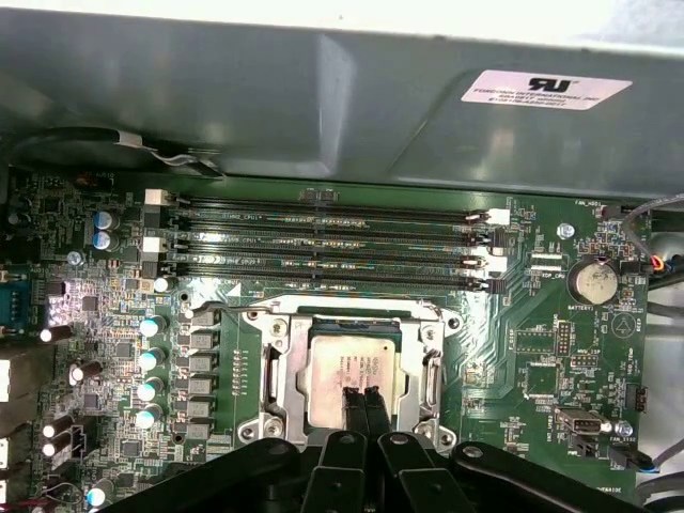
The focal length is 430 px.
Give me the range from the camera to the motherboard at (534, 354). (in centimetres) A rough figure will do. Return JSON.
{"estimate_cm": 21}
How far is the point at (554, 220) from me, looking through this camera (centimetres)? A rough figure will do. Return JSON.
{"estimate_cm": 20}
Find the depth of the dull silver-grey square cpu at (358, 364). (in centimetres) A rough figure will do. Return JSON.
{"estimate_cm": 19}
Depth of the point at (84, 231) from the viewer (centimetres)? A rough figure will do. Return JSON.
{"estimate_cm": 20}
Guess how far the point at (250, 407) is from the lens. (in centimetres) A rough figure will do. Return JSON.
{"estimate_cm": 20}
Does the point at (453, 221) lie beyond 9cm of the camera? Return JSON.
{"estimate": true}
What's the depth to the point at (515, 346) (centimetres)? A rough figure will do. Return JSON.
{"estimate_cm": 21}
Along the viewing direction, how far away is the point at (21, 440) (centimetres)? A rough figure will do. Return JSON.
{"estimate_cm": 19}
